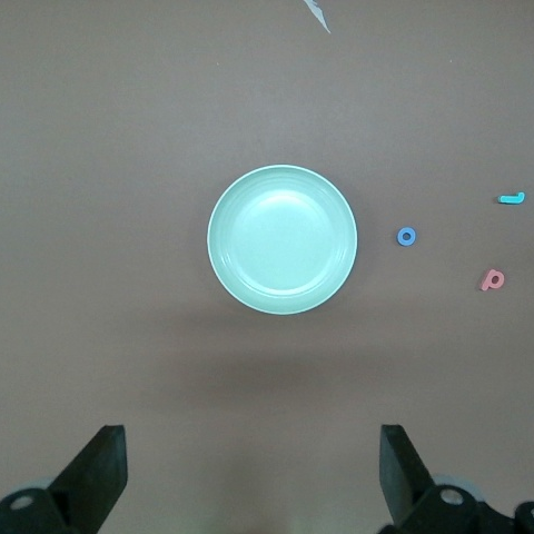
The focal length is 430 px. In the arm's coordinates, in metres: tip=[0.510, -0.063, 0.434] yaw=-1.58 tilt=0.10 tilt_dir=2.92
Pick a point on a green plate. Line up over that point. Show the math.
Green plate: pixel (282, 239)
Spot straight below the gripper: (280, 259)
Offset right in the picture ≈ 0.003 m
Offset up in the picture ≈ 0.026 m
Picture right, in the arm's axes = (cos(yaw), sin(yaw)) = (cos(-1.58), sin(-1.58)) = (-0.009, -1.000)
Picture up, in the arm's axes = (-sin(yaw), cos(yaw)) = (1.000, -0.009)
Move = offset right × picture right + offset up × picture up = 0.003 × (-0.009, -1.000) + 0.026 × (1.000, -0.009) = (0.026, -0.003) m
Goal = tip + move = (0.510, -0.063) + (0.026, -0.003) = (0.536, -0.066) m
Length of the move = √(0.026² + (-0.003)²) = 0.026 m
Lined up before the move (within 0.02 m)? 0.026 ≥ 0.02, so no
